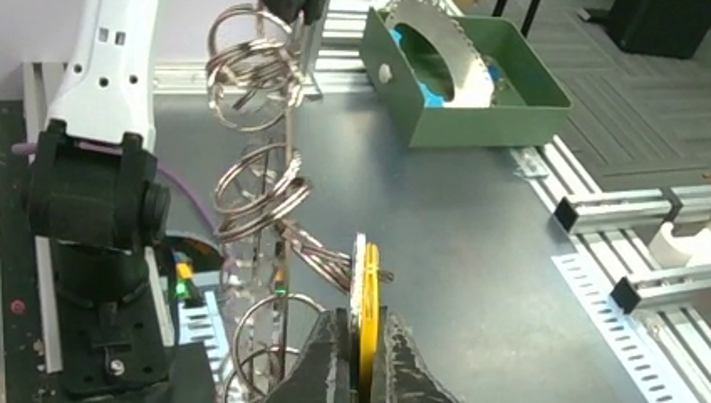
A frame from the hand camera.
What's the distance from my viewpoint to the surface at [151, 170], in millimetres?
approximately 488 millimetres

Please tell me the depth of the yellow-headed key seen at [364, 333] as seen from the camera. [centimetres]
approximately 12 centimetres

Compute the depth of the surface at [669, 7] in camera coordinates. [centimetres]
approximately 309 centimetres

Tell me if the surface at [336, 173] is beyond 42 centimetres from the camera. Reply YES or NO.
YES

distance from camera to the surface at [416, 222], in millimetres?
approximately 716 millimetres

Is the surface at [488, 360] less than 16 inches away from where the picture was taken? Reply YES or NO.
NO

